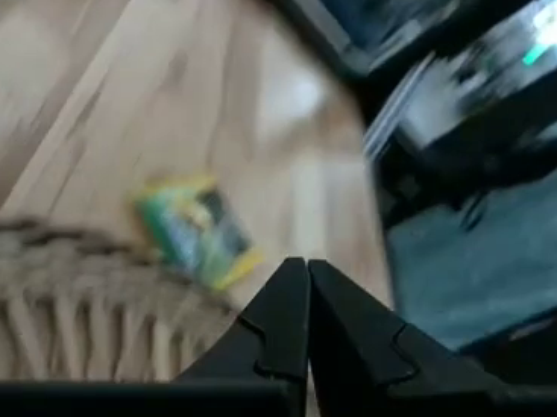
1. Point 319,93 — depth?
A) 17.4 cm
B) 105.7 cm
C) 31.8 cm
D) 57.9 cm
D
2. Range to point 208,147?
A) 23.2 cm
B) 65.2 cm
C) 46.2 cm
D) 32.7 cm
D
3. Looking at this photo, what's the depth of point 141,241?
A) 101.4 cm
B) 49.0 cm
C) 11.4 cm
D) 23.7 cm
D
